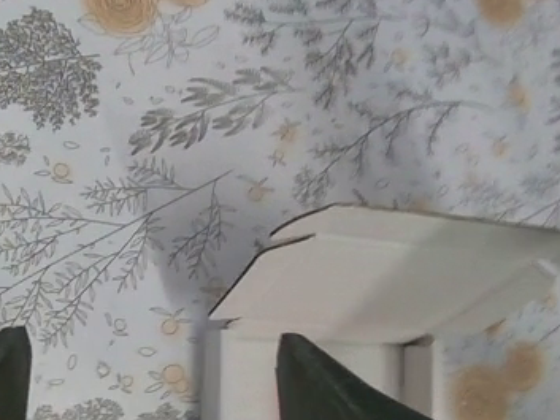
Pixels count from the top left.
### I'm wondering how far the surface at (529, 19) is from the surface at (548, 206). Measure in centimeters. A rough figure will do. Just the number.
13

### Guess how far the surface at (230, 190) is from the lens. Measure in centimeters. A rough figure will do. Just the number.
38

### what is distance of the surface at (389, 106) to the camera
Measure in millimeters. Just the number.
436

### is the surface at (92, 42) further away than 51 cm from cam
no

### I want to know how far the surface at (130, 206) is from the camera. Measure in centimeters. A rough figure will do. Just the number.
35

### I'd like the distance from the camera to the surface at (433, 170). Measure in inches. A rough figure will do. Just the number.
17

